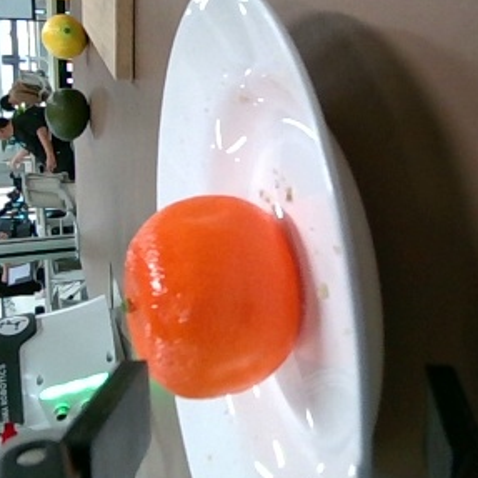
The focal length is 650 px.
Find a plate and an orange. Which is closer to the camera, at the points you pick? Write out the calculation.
Plate: at (277, 450), depth ≈ 24.1 cm
Orange: at (214, 272), depth ≈ 21.2 cm
Comparison: 21.2 < 24.1
Answer: orange
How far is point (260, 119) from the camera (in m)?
0.248
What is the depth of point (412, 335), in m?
0.179
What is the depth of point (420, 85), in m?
0.171
